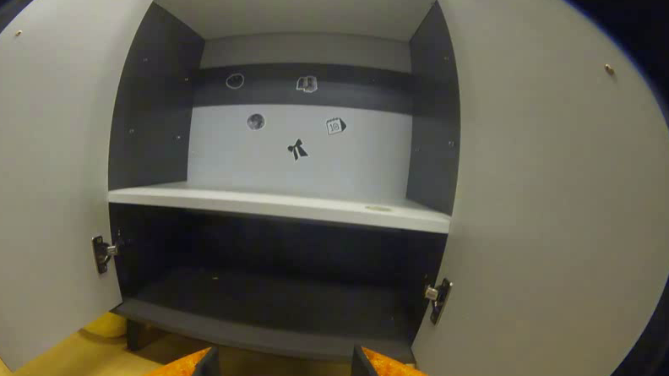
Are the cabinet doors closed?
No, they're open.
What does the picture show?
An open cabinet with white doors, a white shelf and a dark interior, with several small sticker-like pictures on the back, seen from above a gripper's orange-tipped fingers.
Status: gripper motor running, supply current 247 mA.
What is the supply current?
The supply current is 247 mA.
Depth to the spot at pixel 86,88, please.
Around 0.212 m
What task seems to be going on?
The gripper is facing an open cabinet, perhaps to open or close its doors or to put something inside, but the exact task isn't clear.
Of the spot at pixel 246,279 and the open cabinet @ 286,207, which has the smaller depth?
The open cabinet @ 286,207
